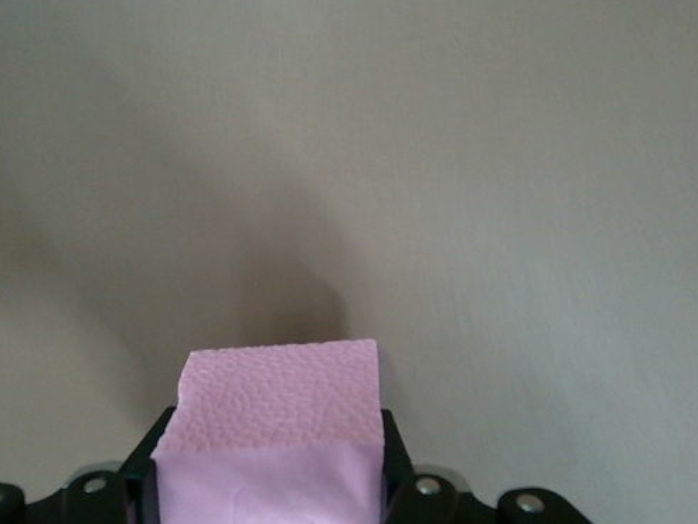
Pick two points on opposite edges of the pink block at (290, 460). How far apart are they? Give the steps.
Actual size: about 5.2 cm
Edges: (156, 460), (381, 460)
Size in the image = 381 - 156 = 225 px
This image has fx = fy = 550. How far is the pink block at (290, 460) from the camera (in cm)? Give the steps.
Depth = focal length * actual size / size in the image = 550 * 5.2 / 225 = 12.7 cm
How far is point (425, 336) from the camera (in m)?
0.194
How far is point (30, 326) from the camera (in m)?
0.198
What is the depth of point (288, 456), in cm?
12.5
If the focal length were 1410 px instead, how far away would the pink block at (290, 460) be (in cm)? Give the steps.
Depth = focal length * actual size / size in the image = 1410 * 5.2 / 225 = 32.6 cm
